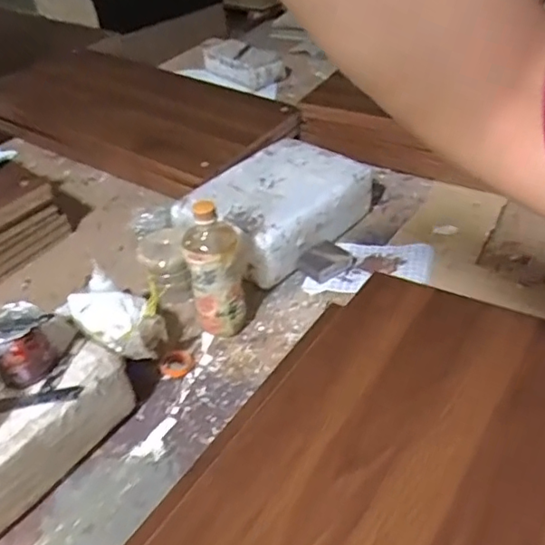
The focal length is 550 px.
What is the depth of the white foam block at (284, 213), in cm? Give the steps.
Endpoints: (172, 222), (372, 173)
Physical size ≈ 34.8 cm
Size in pixels = √((372 - 172)² + (222 - 173)²) = 206 px
Distance = focal length × physical size / size in pixels = 550 × 34.8 / 206 = 92.9 cm
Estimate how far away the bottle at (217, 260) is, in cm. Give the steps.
Endpoints: (209, 200), (218, 336)
Physical size ≈ 18.4 cm
Size in pixels = √((218 - 209)² + (336 - 200)²) = 136 px
Distance = focal length × physical size / size in pixels = 550 × 18.4 / 136 = 74.4 cm
